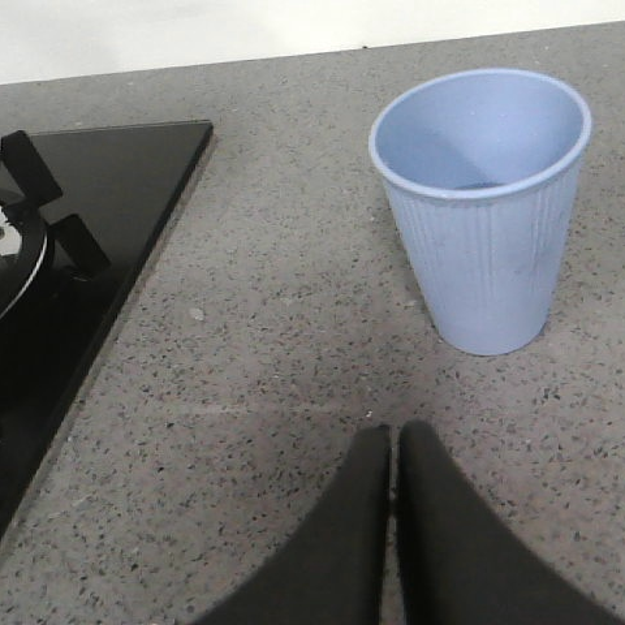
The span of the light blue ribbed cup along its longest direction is eleven centimetres.
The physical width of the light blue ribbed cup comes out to seven centimetres.
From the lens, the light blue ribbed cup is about twenty-eight centimetres away.
